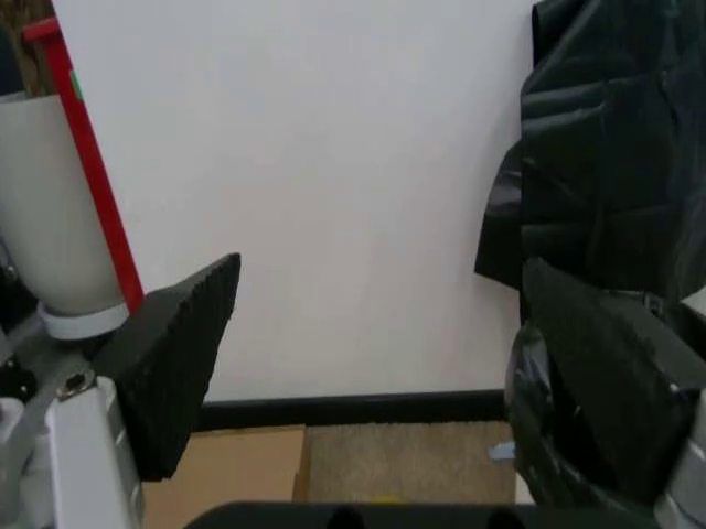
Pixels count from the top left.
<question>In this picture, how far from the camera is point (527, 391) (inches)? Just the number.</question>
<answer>13.3</answer>
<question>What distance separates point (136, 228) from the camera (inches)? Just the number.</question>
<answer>23.3</answer>
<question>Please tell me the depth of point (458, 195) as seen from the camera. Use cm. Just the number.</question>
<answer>53.4</answer>
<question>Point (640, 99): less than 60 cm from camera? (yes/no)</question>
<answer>yes</answer>
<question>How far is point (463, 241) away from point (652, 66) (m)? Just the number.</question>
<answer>0.270</answer>
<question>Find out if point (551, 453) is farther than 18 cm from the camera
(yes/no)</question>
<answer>yes</answer>
